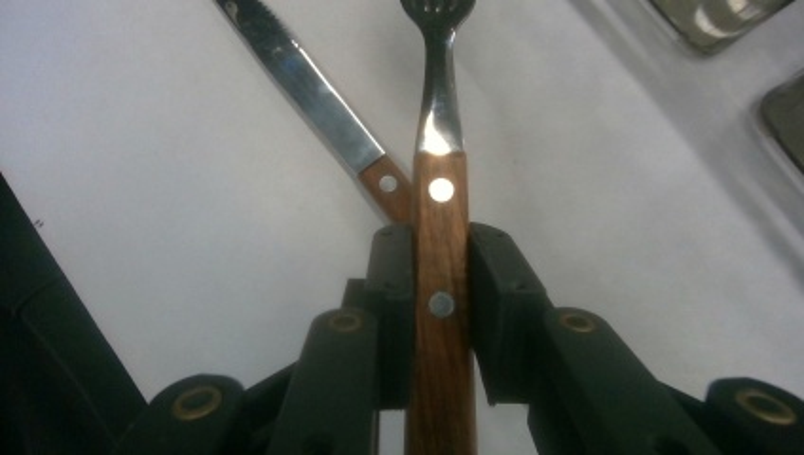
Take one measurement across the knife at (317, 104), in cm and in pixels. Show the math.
True size: about 1.5 cm
Opposite edges: (304, 116), (335, 91)
Apparent size = sqrt((335 - 304)^2 + (116 - 91)^2) = 40 px
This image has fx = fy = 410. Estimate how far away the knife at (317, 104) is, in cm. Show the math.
Distance from the camera = focal length * true size / apparent size = 410 * 1.5 / 40 = 15.4 cm
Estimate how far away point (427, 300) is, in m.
0.082
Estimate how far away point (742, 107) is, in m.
0.157
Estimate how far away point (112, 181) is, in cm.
14.9
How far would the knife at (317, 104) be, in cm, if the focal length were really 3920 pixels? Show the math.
Distance from the camera = focal length * true size / apparent size = 3920 * 1.5 / 40 = 147.0 cm
